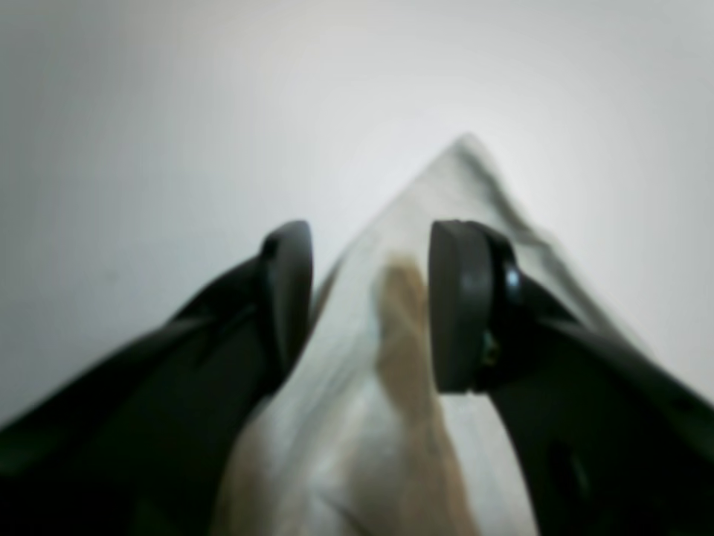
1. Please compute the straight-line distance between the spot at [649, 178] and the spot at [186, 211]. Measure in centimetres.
19.2 cm
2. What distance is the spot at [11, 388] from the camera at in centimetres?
14.8 cm
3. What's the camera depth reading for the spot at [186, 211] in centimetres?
15.9 cm
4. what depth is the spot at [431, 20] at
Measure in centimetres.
17.3 cm
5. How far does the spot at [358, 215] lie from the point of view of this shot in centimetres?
16.0 cm
